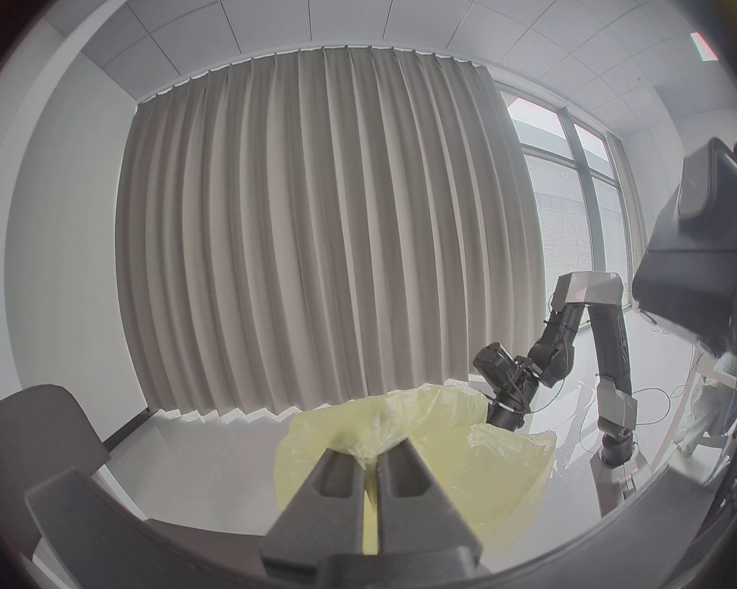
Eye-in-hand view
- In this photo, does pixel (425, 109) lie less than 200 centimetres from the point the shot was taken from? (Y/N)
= Y.
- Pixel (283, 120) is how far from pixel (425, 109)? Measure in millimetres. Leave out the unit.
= 1027
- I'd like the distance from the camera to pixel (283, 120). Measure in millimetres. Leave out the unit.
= 1188
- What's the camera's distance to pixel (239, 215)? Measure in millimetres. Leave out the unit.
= 1172
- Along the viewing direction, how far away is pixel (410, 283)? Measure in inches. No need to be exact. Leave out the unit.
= 54
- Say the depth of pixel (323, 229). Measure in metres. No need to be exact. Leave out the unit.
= 1.28
